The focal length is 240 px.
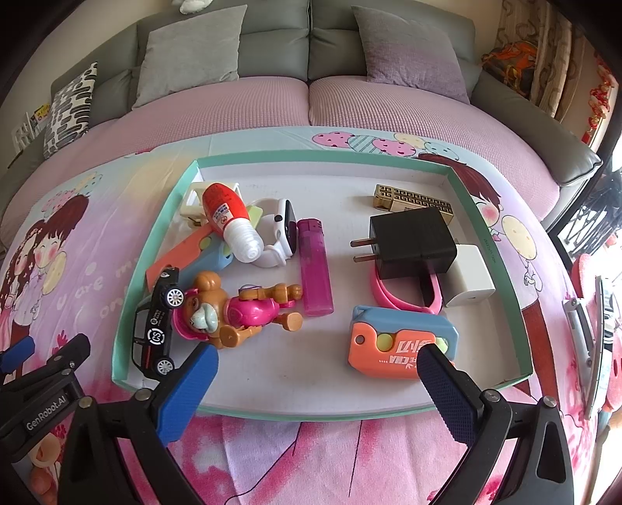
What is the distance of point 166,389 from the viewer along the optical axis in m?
0.07

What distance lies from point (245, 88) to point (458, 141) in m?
0.55

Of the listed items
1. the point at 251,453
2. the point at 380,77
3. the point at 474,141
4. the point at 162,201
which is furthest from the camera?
the point at 380,77

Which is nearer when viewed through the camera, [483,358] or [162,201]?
[483,358]

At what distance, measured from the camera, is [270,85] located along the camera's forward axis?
1.671ft

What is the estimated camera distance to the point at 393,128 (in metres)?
0.38

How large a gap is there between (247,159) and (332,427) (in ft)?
0.82

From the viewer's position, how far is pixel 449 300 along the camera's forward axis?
0.510 ft

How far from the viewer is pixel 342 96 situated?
44.6 centimetres

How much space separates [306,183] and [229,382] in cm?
19.6

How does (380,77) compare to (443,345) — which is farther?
(380,77)

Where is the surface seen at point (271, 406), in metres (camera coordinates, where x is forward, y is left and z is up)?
(0.128, 0.027, -0.081)

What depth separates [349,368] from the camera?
5.60 inches

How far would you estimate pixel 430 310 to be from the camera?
14.2 cm

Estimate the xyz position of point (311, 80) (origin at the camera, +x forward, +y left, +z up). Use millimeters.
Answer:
(685, 15, 733)

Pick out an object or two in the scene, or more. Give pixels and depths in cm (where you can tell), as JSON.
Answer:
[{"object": "pink band", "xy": [388, 297]}, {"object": "orange-and-blue block", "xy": [186, 252], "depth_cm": 15.5}, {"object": "red bottle", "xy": [229, 221], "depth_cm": 13.6}, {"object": "pink lighter", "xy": [315, 268], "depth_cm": 17.1}, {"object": "cream clip", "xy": [192, 198], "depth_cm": 18.7}, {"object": "black toy car", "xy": [155, 322], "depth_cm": 11.3}]

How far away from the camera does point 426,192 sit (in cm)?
23.6

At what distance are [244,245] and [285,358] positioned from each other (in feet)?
0.24
